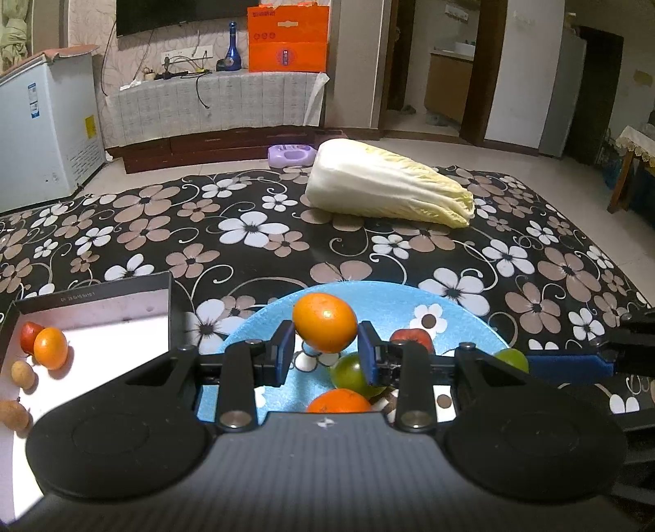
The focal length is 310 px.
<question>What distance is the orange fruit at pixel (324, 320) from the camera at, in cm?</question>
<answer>~15.2 centimeters</answer>
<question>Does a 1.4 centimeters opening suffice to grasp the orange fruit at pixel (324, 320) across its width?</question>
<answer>nope</answer>
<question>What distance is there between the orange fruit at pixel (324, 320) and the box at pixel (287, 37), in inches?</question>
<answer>~63.0 inches</answer>
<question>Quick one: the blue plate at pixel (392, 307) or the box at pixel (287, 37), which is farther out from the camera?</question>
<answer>the box</answer>
